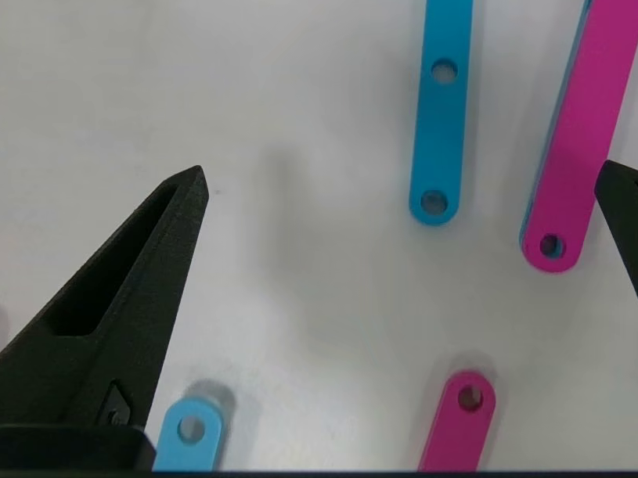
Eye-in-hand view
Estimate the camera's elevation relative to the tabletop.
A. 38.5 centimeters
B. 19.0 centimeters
B. 19.0 centimeters
